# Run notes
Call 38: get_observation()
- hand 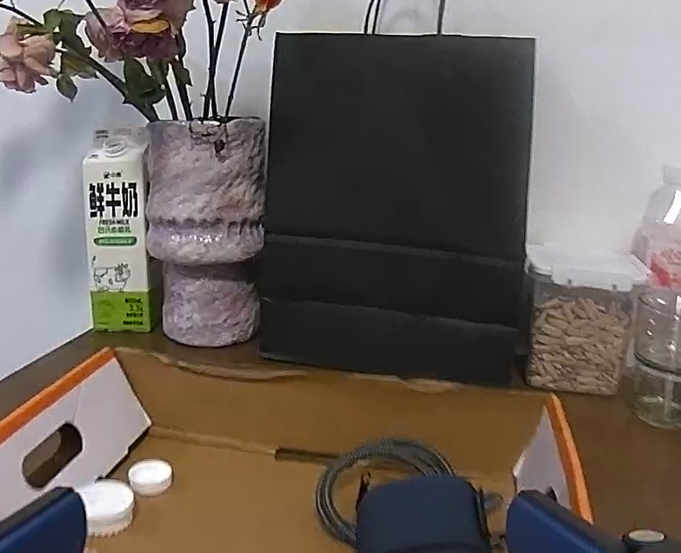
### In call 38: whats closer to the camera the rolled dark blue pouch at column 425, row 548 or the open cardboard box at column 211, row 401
Checking the rolled dark blue pouch at column 425, row 548 against the open cardboard box at column 211, row 401, the one with less depth is the rolled dark blue pouch.

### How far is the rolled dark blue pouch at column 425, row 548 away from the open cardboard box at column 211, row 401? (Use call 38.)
The straight-line distance between the rolled dark blue pouch at column 425, row 548 and the open cardboard box at column 211, row 401 is 22.4 cm.

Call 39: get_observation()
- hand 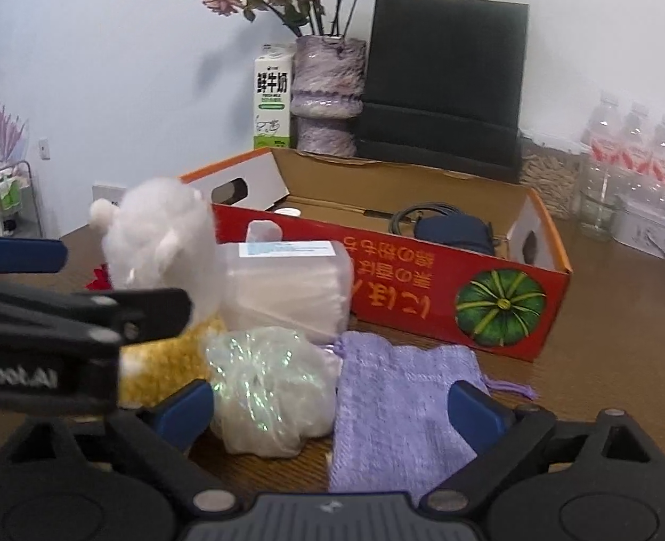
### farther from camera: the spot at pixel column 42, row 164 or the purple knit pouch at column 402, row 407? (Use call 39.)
Checking the spot at pixel column 42, row 164 against the purple knit pouch at column 402, row 407, the farther from the camera turns out to be the spot at pixel column 42, row 164.

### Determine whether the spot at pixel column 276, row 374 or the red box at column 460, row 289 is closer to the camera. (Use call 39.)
Comparing how far the spot at pixel column 276, row 374 and the red box at column 460, row 289 are from the camera, the nearer is the spot at pixel column 276, row 374.

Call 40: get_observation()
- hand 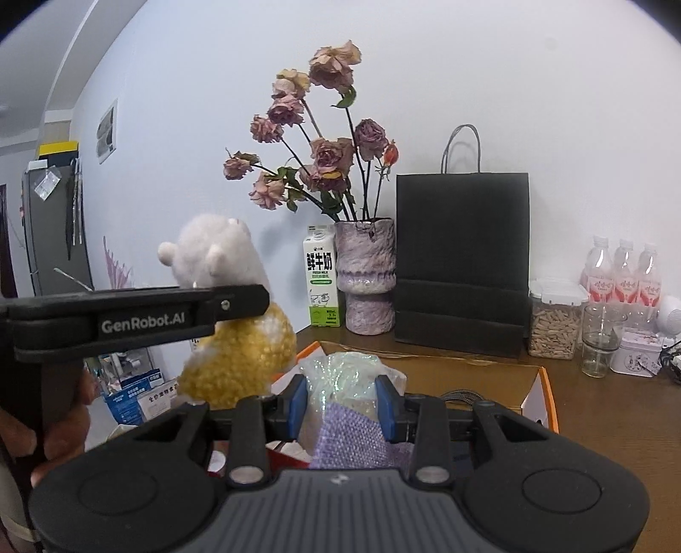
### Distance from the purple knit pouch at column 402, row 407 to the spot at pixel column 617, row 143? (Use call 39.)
The direct distance between the spot at pixel column 617, row 143 and the purple knit pouch at column 402, row 407 works out to 60.9 cm.

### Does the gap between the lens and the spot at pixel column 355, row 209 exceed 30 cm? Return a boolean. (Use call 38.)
true

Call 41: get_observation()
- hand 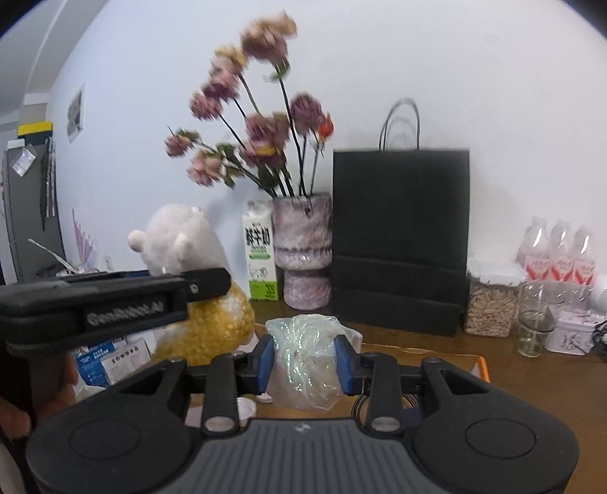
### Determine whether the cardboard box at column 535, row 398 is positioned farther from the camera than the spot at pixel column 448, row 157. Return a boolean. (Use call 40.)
false

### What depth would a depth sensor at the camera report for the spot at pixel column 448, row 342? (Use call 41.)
From where the picture was taken, the spot at pixel column 448, row 342 is about 44.6 cm away.

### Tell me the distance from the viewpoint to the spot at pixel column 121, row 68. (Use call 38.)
Measured from the camera, the spot at pixel column 121, row 68 is 66.0 cm away.

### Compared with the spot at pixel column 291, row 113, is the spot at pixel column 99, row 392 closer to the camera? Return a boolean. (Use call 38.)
true

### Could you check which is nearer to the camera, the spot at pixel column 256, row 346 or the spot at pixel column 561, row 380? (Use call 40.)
Comparing how far the spot at pixel column 256, row 346 and the spot at pixel column 561, row 380 are from the camera, the nearer is the spot at pixel column 256, row 346.

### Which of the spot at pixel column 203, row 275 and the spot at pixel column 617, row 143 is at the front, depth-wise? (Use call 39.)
From the camera's viewpoint, the closer of the spot at pixel column 203, row 275 and the spot at pixel column 617, row 143 is the spot at pixel column 203, row 275.

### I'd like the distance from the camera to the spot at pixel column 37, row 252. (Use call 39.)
The spot at pixel column 37, row 252 appears at a camera distance of 17.1 cm.

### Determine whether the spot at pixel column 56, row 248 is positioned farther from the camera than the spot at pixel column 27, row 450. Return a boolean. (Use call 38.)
true

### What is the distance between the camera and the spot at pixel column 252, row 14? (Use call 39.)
Along the camera's viewing axis, the spot at pixel column 252, row 14 is 56.7 cm out.

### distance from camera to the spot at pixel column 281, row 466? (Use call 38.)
From the look of it, the spot at pixel column 281, row 466 is 45.1 cm from the camera.

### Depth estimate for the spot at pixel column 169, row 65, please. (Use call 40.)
The picture puts the spot at pixel column 169, row 65 at a depth of 92.8 cm.

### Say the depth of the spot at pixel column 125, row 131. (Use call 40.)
The depth of the spot at pixel column 125, row 131 is 121.2 cm.

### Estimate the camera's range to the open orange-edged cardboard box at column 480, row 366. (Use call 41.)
The depth of the open orange-edged cardboard box at column 480, row 366 is 27.5 cm.

